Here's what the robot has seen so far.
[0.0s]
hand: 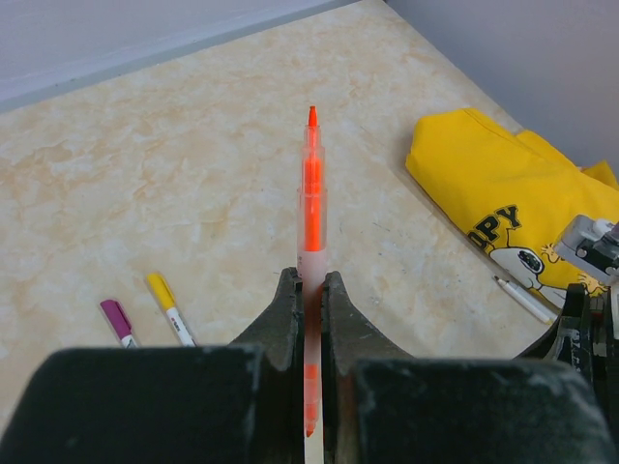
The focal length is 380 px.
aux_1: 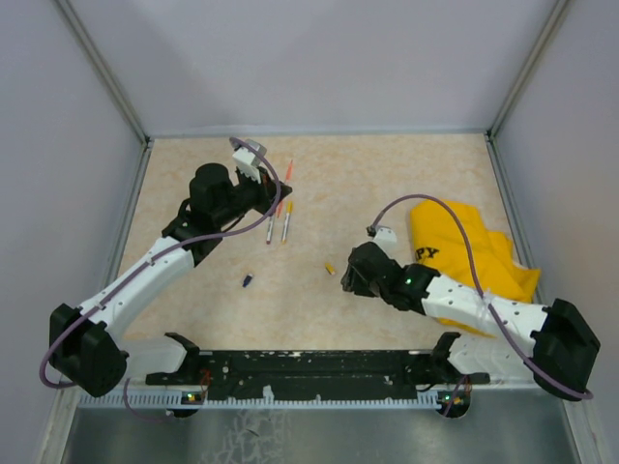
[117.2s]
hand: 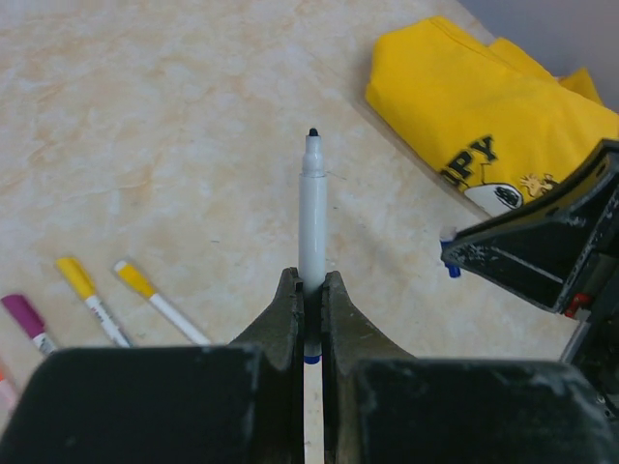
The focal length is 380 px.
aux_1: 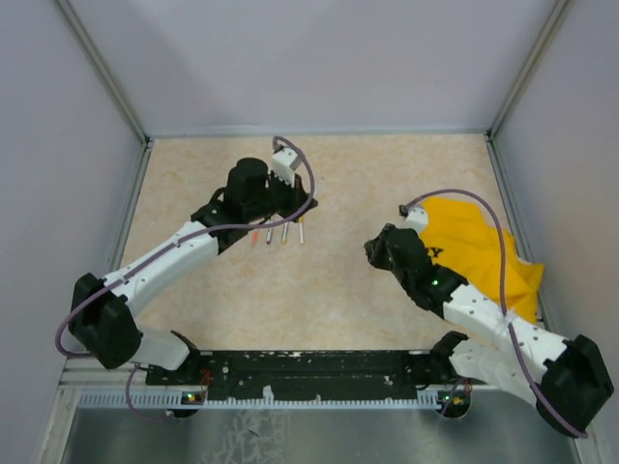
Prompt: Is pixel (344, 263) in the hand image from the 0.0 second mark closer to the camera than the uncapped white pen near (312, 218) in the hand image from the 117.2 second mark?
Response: No.

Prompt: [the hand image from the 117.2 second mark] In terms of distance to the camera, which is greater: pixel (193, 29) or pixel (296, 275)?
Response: Pixel (193, 29).

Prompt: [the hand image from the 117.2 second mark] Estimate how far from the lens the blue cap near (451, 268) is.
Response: 28.8 cm.

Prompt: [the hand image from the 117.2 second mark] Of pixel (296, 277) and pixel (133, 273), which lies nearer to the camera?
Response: Pixel (296, 277).

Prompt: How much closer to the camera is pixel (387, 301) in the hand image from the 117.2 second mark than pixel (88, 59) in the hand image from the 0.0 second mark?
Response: 9.6 cm.

